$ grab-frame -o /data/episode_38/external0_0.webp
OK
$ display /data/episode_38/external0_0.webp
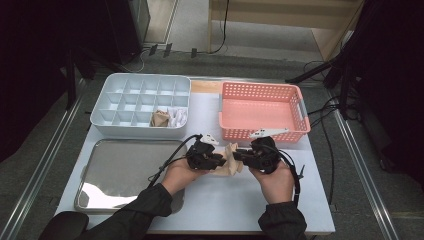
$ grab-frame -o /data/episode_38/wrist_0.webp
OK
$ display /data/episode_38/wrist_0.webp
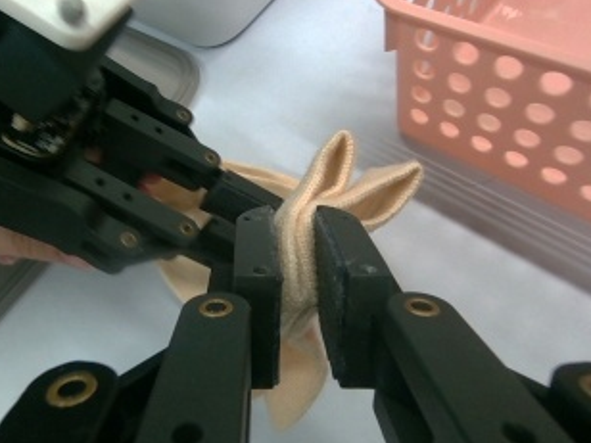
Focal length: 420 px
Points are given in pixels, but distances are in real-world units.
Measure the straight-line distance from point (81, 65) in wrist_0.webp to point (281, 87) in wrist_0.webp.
~15.5 cm

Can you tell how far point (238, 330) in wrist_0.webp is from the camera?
~6.0 cm

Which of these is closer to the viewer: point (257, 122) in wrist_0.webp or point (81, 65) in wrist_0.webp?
Point (81, 65) in wrist_0.webp

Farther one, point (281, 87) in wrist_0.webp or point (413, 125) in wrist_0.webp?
Point (281, 87) in wrist_0.webp

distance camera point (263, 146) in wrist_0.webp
~23.6 cm

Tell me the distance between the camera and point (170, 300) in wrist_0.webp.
~20.6 cm

